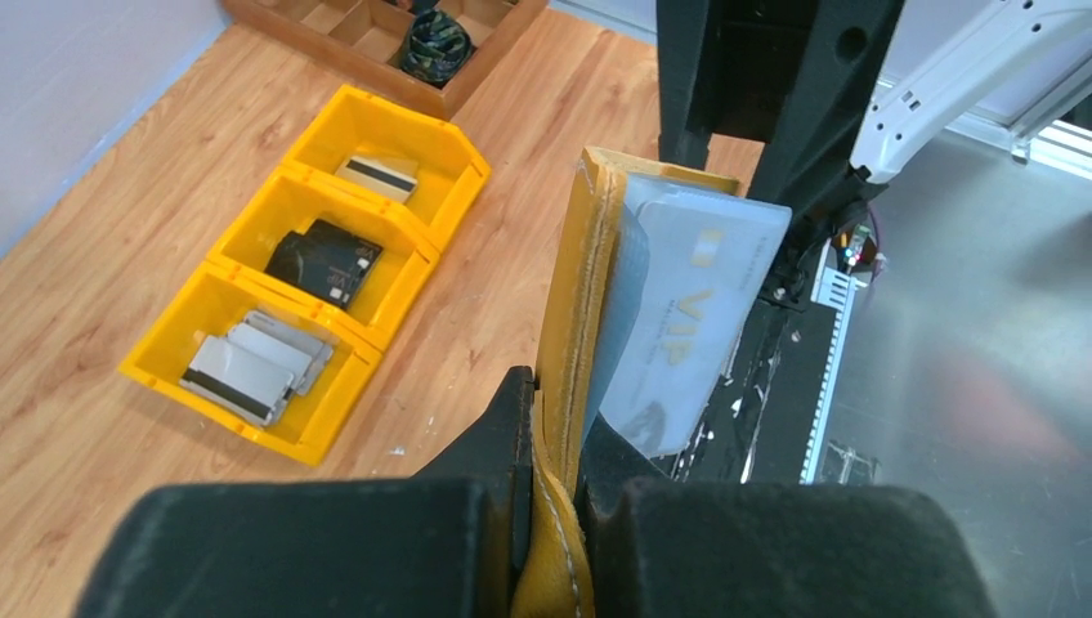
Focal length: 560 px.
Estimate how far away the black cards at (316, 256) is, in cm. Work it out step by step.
True size: about 10.1 cm
Endpoints: (282, 240), (364, 279)
Apparent size = sqrt((364 - 282)^2 + (279 - 240)^2) = 91 px
Depth = focal length * true size / apparent size = 560 * 10.1 / 91 = 62.2 cm
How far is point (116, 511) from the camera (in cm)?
49.7
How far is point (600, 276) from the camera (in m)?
0.081
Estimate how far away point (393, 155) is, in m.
0.654
